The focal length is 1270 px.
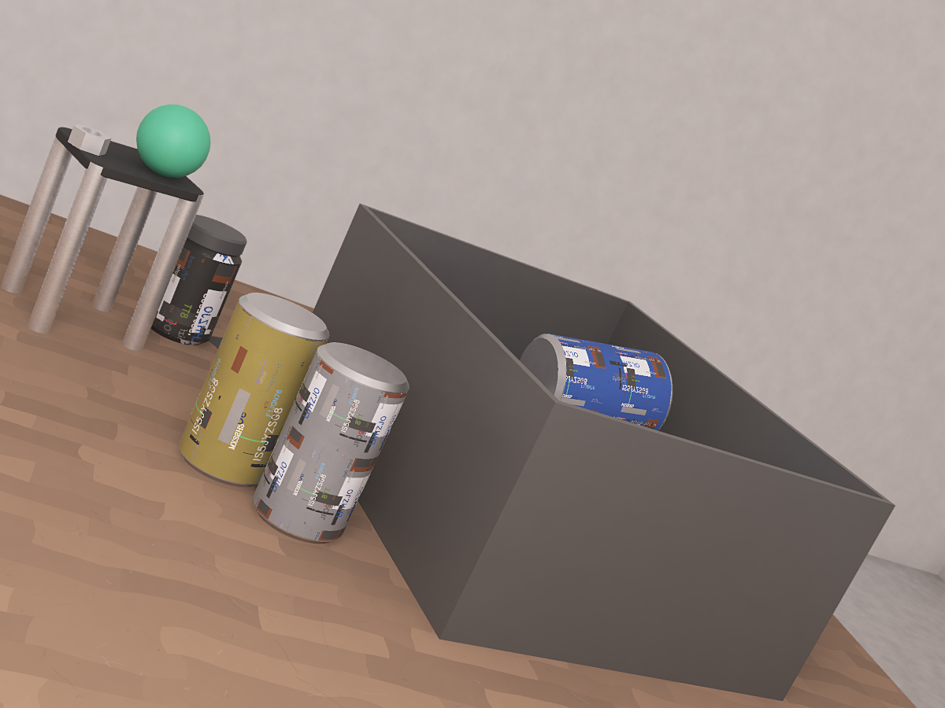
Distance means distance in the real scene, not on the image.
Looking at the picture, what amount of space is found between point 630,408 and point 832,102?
10.553 ft

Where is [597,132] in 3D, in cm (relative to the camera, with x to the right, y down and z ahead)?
(36.6, -65.0, 373.4)

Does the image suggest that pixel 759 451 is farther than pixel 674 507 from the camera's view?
Yes

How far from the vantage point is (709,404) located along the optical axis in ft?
3.577

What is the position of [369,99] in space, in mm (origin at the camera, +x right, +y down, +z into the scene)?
(-281, -695, 3475)

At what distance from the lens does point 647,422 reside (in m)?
1.023

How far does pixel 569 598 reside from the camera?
822 mm

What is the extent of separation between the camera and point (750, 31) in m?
3.767

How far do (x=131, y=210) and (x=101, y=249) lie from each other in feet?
0.662

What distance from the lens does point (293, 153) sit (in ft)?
11.362

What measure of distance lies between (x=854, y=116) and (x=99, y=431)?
3.550 meters

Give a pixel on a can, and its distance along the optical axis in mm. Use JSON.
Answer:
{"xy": [250, 389], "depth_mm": 848}

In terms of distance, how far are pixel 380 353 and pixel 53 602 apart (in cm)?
37.9

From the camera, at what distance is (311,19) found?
334.1cm

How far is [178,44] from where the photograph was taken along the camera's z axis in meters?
3.257

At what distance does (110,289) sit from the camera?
3.542ft

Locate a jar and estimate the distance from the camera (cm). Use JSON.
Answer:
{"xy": [200, 282], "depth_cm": 107.4}

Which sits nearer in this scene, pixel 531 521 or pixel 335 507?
pixel 531 521

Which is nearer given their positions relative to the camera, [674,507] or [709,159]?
[674,507]
